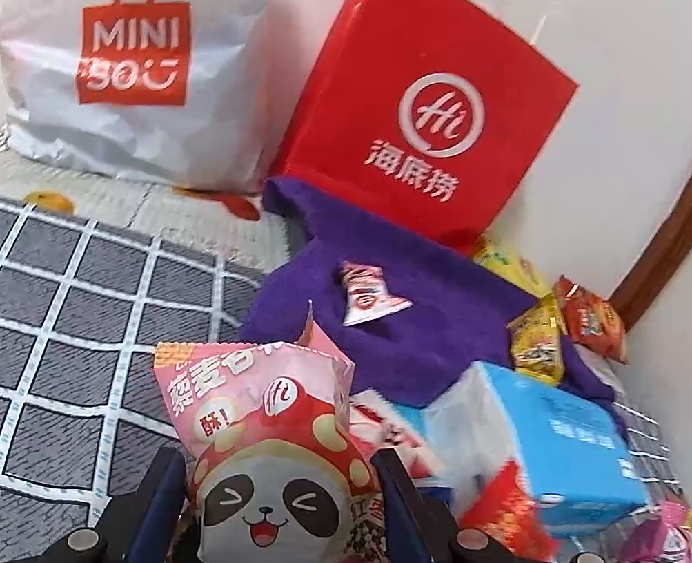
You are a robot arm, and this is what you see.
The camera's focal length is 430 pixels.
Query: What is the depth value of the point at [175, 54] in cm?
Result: Approximately 27.1 cm.
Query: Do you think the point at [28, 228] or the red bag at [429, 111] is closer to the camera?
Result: The point at [28, 228] is nearer the lens.
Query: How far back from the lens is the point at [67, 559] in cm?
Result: It's about 5.2 cm away.
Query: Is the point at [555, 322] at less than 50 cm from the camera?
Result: Yep.
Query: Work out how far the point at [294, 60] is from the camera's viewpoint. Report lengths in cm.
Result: About 42.5 cm.
